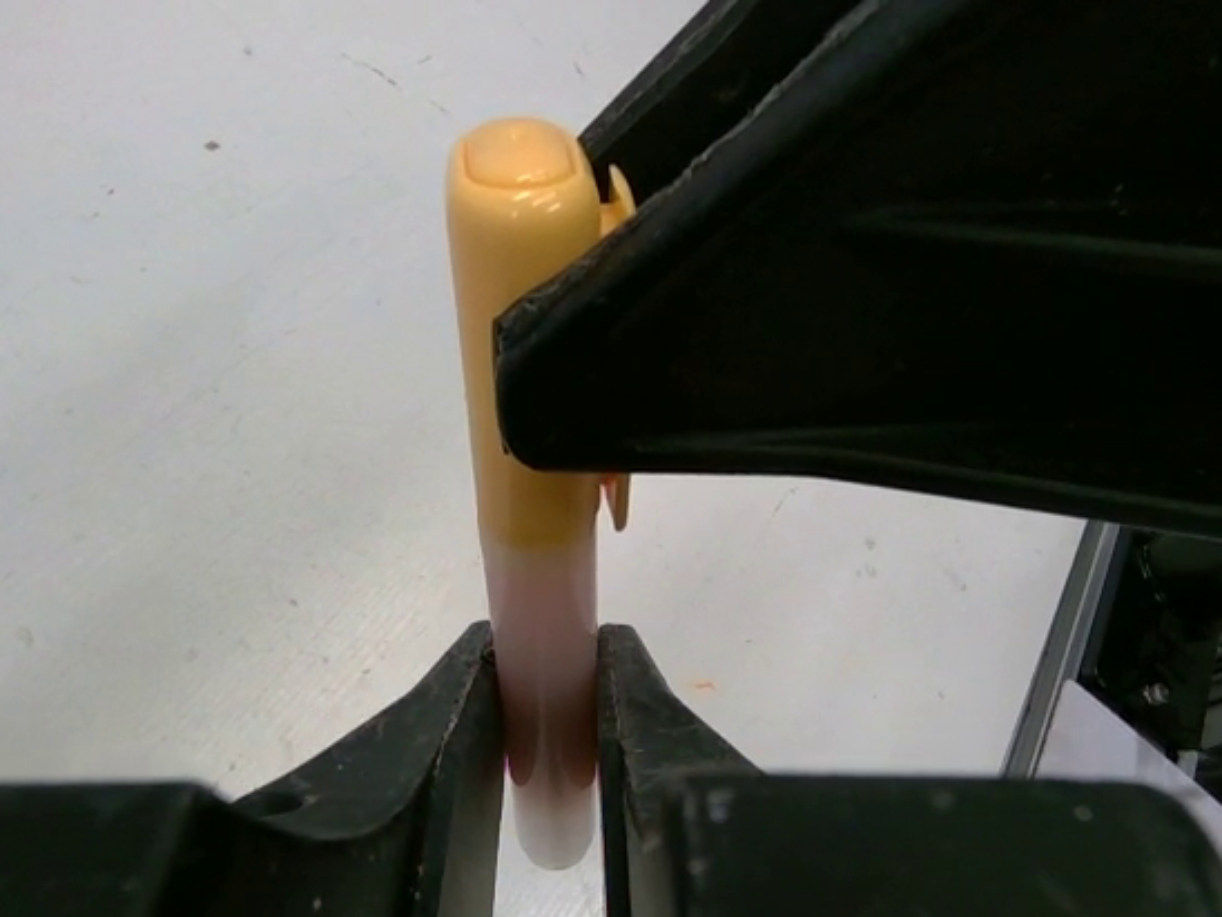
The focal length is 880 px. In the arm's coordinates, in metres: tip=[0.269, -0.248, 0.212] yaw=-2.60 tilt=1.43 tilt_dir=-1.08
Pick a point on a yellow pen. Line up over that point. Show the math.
Yellow pen: at (525, 206)
Spot straight below the gripper: (553, 642)
Error right in the image: about -0.028 m
Error up in the image: about 0.003 m
Image right, in the arm's axes = (cos(yaw), sin(yaw)) = (cos(-2.60), sin(-2.60)) = (-0.857, -0.516)
Image up, in the arm's axes = (-sin(yaw), cos(yaw)) = (0.516, -0.857)
Move = error right * image right + error up * image up = -0.028 * (-0.857, -0.516) + 0.003 * (0.516, -0.857) = (0.026, 0.012) m
New position = tip + move = (0.269, -0.248) + (0.026, 0.012) = (0.295, -0.236) m
Length of the move = sqrt(0.026^2 + 0.012^2) = 0.029 m
Lined up before the move (within 0.02 m)? 0.029 >= 0.02, so no
